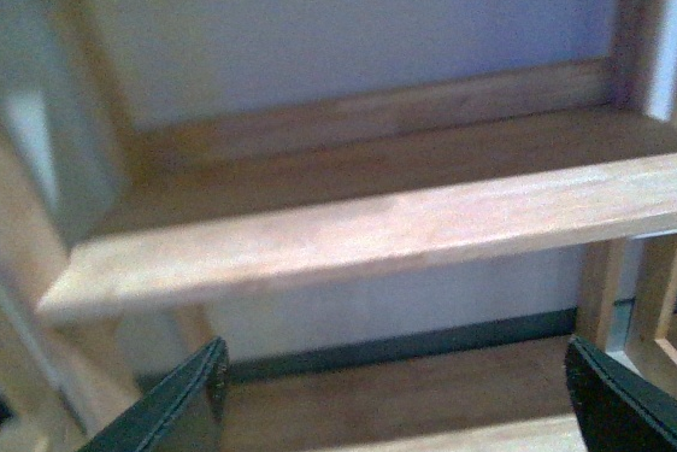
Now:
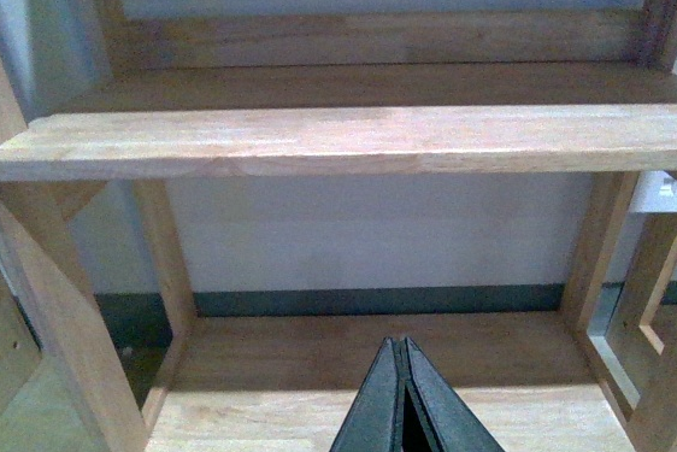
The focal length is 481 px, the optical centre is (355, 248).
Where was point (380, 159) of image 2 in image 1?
[391, 260]
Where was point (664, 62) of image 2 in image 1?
[635, 103]
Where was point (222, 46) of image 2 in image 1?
[227, 144]
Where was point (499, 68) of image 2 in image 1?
[485, 130]
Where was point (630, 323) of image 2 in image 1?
[646, 337]
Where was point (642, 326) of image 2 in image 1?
[658, 339]
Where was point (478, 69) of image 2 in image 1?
[466, 134]
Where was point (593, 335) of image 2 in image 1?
[612, 351]
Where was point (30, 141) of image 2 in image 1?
[78, 278]
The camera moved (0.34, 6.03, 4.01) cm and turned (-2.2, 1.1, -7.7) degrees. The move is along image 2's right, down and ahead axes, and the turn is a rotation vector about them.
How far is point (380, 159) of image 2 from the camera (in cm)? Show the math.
Match in image 1: (391, 260)
Lens distortion: small
Without the rotation = (391, 260) rotated by (2.2, -1.1, 7.7) degrees = (381, 246)
Shift in y = 246 - 159 = 87 px
Pixels from centre = 246 - 248 = -2 px
Depth = (focal length × move down - pixels from centre × move ahead) / shift = (481 × 6.03 - (-2) × 4.01) / 87 = (2900.43 - (-8.02)) / 87 = 2908.45 / 87 = 33.4 cm
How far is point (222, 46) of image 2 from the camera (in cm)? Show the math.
Match in image 1: (227, 144)
Lens distortion: small
Without the rotation = (227, 144) rotated by (2.2, -1.1, 7.7) degrees = (232, 107)
Shift in y = 107 - 46 = 61 px
Pixels from centre = 107 - 248 = -141 px
Depth = (focal length × move down - pixels from centre × move ahead) / shift = (481 × 6.03 - (-141) × 4.01) / 61 = (2900.43 - (-565.41)) / 61 = 3465.84 / 61 = 56.8 cm
